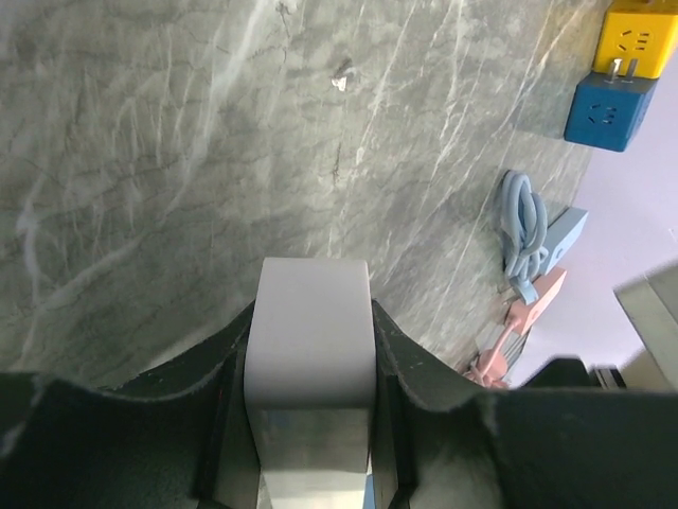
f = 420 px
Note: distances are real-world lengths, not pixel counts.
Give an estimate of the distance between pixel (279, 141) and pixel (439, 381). 0.100 metres
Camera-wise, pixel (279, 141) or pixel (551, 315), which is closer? Pixel (279, 141)
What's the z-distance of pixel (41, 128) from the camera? 0.091 metres
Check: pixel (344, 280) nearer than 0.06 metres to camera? No
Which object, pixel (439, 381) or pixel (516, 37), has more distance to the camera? Pixel (516, 37)
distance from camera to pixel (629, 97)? 0.381 metres
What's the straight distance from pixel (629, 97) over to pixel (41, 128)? 0.461 metres
